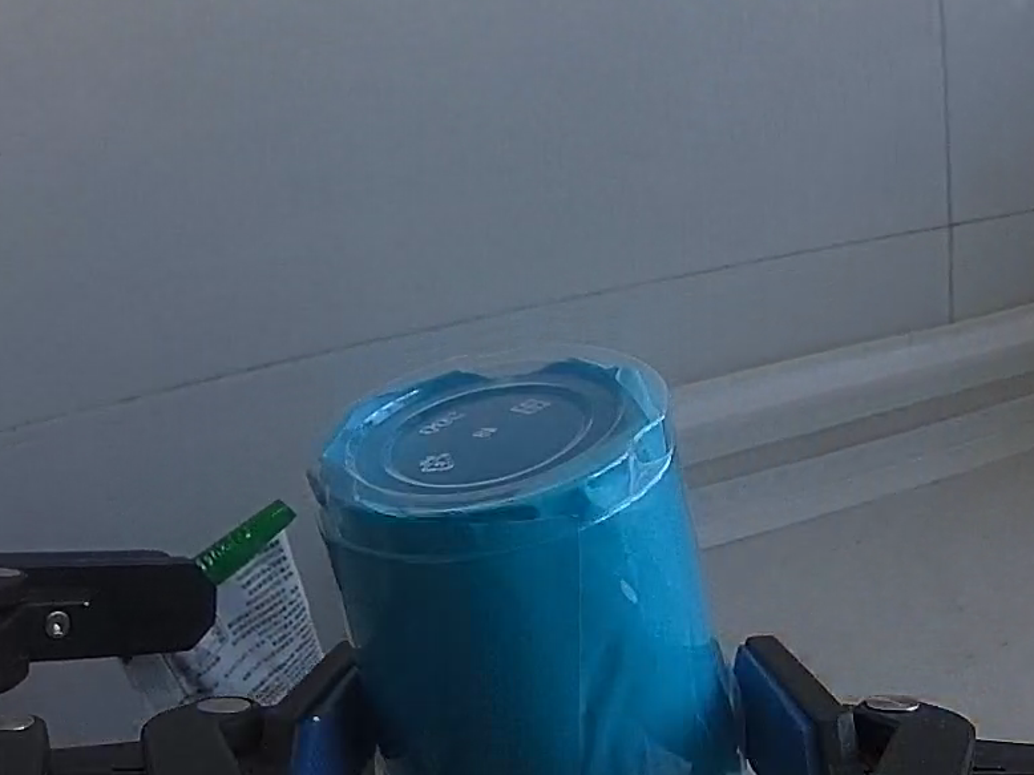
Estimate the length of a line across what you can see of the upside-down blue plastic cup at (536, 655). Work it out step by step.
Actual span ≈ 4.1 cm
Edge pixels: (366, 691), (711, 620)
Span in pixels = √((711 - 366)² + (691 - 620)²) = 352 px
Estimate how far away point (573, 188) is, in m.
0.384
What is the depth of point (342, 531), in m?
0.108
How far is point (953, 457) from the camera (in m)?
0.456
